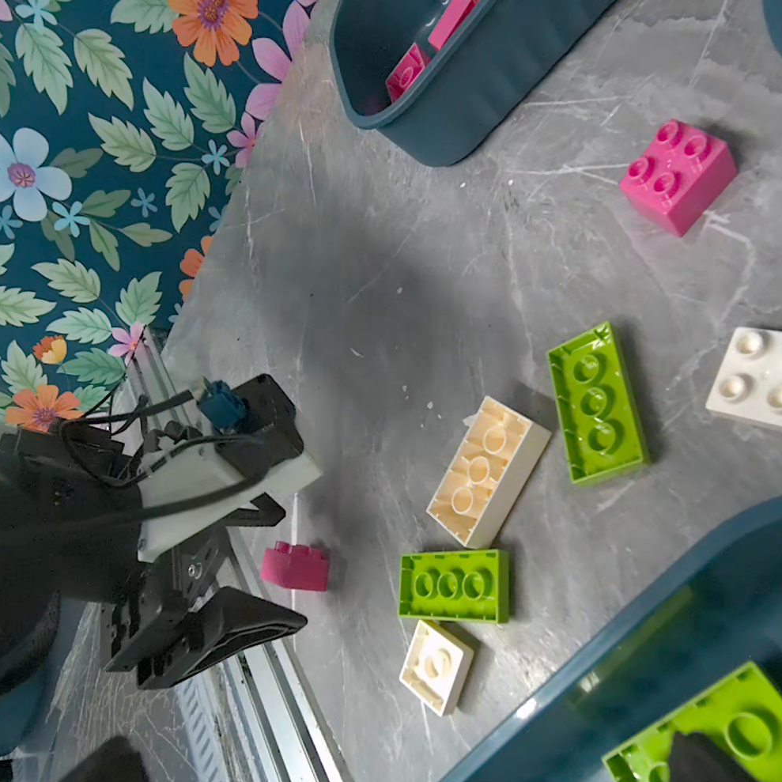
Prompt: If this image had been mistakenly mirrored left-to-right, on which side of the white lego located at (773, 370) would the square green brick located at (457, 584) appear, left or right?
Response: right

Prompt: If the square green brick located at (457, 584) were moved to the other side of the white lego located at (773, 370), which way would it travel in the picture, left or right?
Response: right

